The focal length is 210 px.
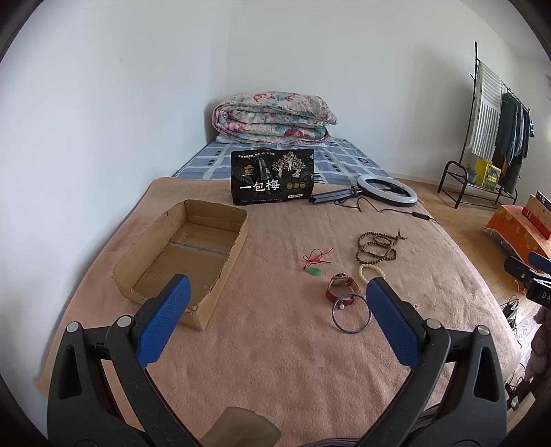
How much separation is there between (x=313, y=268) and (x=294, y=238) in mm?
99

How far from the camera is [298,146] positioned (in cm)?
123.3

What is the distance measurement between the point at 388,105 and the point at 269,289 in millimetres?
1880

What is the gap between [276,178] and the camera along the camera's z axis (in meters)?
0.58

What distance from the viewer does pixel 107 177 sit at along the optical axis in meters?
0.40

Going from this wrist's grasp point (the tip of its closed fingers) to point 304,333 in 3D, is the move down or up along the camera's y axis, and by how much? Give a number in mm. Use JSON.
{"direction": "down", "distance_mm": 139}

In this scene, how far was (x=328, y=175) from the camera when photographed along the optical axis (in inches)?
33.20

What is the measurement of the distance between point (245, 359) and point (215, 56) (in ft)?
4.95

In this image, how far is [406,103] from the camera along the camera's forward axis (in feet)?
4.80

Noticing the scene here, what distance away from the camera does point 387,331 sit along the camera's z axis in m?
0.08

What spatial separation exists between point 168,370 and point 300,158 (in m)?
0.57

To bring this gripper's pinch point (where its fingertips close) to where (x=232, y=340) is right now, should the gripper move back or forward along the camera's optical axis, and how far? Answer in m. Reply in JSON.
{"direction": "forward", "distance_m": 0.132}

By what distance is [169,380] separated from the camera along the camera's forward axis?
0.19 metres

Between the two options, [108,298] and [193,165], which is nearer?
[108,298]

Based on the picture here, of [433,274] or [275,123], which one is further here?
[275,123]

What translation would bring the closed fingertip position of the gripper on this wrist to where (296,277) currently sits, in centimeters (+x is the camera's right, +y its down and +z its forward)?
(3.7, 7.6, 24.5)

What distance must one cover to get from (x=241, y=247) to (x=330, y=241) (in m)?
0.20

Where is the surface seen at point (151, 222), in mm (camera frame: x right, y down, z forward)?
(-320, 16, 478)

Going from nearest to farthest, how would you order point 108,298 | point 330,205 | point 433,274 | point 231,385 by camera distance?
point 231,385
point 108,298
point 433,274
point 330,205

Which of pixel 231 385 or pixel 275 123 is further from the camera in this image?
pixel 275 123

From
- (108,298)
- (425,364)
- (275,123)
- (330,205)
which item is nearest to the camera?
(425,364)

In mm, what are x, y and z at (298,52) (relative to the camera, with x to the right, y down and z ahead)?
(168, -1267, 1272)

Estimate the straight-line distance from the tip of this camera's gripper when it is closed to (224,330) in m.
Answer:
0.21

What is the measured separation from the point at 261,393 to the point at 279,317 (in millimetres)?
127

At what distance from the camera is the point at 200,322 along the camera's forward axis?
0.829 ft

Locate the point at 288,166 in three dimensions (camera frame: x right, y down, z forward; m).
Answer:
(0.032, -0.137, 0.575)

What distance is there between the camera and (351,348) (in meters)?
0.26
